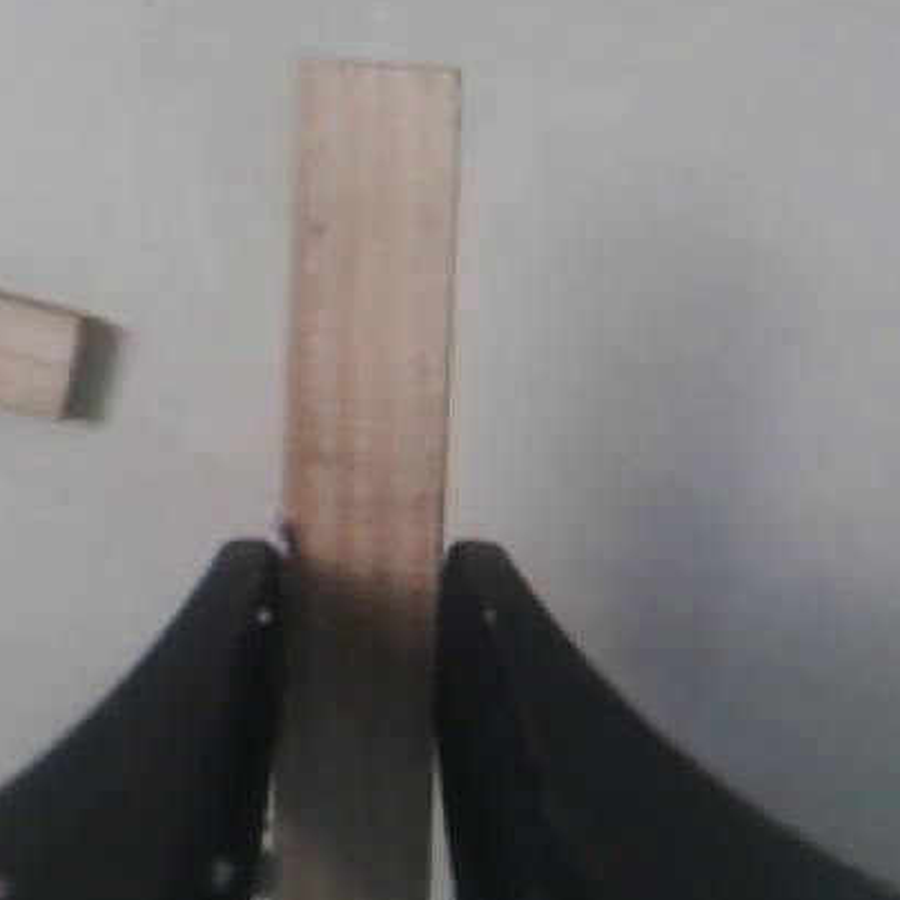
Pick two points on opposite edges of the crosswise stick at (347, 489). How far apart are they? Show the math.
True span ~ 1.5 cm
Opposite edges: (286, 487), (442, 493)
Apparent span = sqrt((442 - 286)**2 + (493 - 487)**2) = 156 px
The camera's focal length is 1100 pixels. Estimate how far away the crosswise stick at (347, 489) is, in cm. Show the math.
Depth = focal length * true span / apparent span = 1100 * 1.5 / 156 = 10.6 cm
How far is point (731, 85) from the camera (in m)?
0.168
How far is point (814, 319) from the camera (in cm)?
17.0
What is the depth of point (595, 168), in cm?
17.0
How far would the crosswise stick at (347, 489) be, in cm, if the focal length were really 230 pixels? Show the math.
Depth = focal length * true span / apparent span = 230 * 1.5 / 156 = 2.2 cm
